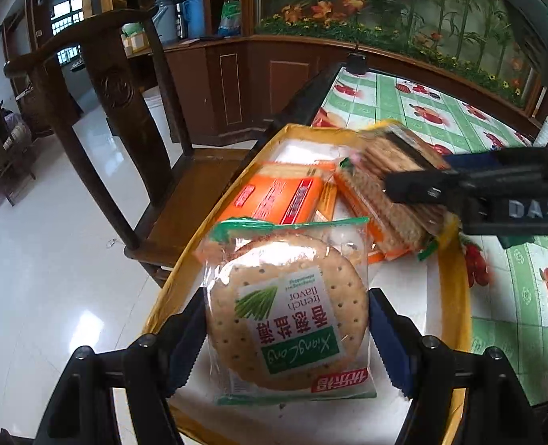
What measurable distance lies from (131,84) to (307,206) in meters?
0.544

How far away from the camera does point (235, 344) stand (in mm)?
94

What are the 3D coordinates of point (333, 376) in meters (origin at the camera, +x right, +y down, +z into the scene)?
(0.025, 0.067, 0.091)

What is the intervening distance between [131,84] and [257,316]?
1.938 ft

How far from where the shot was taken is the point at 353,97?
442 millimetres

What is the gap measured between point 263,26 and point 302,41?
26.4 centimetres

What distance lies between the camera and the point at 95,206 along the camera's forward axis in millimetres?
1290

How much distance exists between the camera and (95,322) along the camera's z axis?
2.717 feet

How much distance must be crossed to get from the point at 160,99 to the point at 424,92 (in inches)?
63.46

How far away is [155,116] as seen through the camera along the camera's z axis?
1.576 m

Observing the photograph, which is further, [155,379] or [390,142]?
[390,142]

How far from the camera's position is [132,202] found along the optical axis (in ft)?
4.252

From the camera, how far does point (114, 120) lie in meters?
0.411

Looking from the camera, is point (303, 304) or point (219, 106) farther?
point (219, 106)

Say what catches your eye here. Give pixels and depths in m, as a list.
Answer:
- orange cracker packs [279,199]: 0.170 m
- yellow-rimmed tray [457,284]: 0.141 m
- dark wooden chair [123,97]: 0.420 m

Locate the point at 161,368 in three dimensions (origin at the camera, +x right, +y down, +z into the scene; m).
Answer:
(-0.039, 0.048, 0.066)

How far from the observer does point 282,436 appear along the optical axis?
10.8cm

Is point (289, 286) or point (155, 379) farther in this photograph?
point (289, 286)
